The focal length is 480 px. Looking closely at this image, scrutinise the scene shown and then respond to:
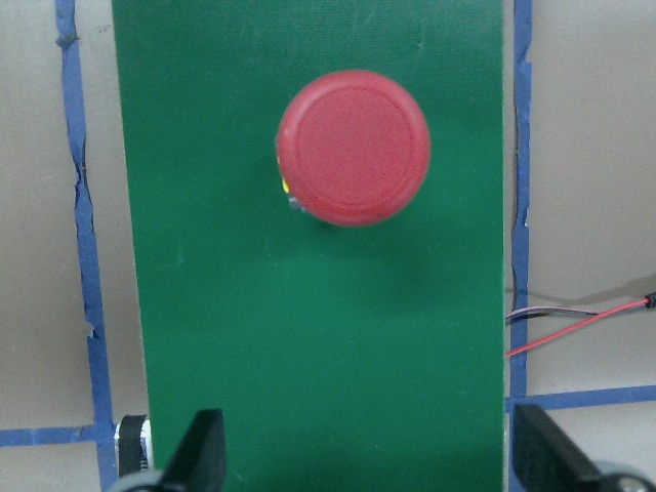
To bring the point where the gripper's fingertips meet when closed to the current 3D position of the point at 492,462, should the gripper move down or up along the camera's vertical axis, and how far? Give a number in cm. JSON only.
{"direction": "down", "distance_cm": 3.6}

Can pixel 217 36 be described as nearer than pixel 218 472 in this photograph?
No

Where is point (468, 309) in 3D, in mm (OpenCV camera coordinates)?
(58, 26, 198)

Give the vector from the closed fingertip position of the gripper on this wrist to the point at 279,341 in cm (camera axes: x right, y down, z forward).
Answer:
(-3.3, -1.8, 3.5)

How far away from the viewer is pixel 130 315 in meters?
0.263

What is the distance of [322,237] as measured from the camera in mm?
192

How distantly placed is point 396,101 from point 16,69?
0.211 meters

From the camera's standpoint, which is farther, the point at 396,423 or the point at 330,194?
the point at 396,423

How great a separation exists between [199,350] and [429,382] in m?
0.097

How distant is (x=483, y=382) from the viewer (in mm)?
202

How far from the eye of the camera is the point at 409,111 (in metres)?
0.149

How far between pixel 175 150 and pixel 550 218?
0.205 m

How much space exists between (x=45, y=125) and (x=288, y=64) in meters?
0.148

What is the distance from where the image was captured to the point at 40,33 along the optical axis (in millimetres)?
243

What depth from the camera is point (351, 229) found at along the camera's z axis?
0.192m

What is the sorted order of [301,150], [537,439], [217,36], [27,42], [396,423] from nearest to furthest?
[537,439], [301,150], [217,36], [396,423], [27,42]

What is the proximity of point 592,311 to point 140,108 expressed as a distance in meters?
0.261

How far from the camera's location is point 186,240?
18.6 centimetres

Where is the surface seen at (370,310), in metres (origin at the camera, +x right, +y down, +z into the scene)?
(0.017, 0.026, 0.197)

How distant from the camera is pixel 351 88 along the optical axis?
14.7 centimetres

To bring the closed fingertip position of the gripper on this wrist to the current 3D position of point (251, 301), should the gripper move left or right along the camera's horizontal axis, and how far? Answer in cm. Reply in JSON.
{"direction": "left", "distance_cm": 4.3}

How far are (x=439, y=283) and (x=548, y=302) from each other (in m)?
0.114

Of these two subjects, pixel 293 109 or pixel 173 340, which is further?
pixel 173 340

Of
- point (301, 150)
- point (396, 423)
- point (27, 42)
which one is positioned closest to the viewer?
point (301, 150)

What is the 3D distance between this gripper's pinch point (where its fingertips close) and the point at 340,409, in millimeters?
43

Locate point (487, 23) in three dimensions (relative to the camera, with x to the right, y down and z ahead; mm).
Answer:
(61, -87, 186)

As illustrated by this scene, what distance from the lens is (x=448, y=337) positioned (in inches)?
7.86
